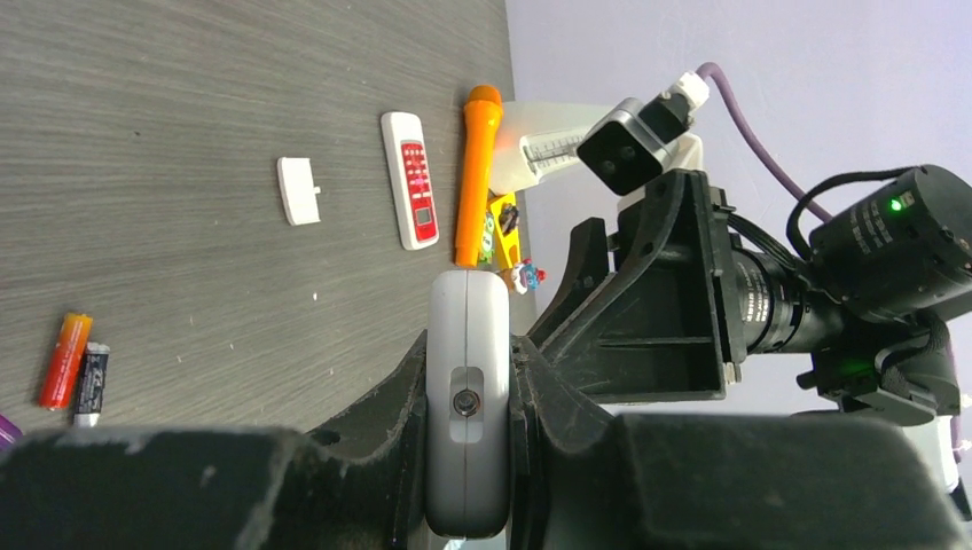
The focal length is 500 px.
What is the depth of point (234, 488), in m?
0.032
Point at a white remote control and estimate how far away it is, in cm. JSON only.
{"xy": [399, 123], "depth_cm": 47.6}
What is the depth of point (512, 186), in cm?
69.2
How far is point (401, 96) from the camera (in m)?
0.508
